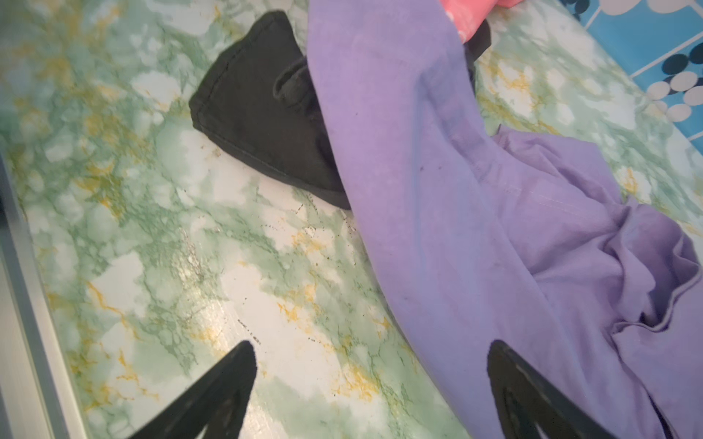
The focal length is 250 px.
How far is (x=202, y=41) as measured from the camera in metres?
0.283

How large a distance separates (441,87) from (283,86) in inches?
4.30

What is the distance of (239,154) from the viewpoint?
23.3 cm

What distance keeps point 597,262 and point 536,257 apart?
4.2cm

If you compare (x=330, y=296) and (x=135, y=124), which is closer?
(x=330, y=296)

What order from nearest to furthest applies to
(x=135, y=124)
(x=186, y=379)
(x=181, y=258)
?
(x=186, y=379) < (x=181, y=258) < (x=135, y=124)

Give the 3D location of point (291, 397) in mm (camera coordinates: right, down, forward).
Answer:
(-64, 141, 199)

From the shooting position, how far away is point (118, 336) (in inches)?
7.69

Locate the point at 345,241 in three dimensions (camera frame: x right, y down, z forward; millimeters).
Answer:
(-23, 26, 241)

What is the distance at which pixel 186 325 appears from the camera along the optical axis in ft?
0.667

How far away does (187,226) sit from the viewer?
22.5 cm

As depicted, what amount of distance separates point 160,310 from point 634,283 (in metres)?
0.386

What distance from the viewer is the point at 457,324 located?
0.197 m

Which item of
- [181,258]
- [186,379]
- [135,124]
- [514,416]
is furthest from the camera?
[135,124]

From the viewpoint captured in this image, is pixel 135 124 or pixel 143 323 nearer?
pixel 143 323

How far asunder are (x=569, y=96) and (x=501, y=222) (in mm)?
234

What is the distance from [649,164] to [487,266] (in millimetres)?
303

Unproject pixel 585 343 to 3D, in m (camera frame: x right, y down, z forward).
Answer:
(0.190, 0.109, 0.217)

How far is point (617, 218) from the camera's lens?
0.740ft

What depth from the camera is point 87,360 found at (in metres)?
0.189

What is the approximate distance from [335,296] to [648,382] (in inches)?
11.01

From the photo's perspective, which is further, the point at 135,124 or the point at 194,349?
the point at 135,124

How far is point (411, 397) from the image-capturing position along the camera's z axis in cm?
21.1
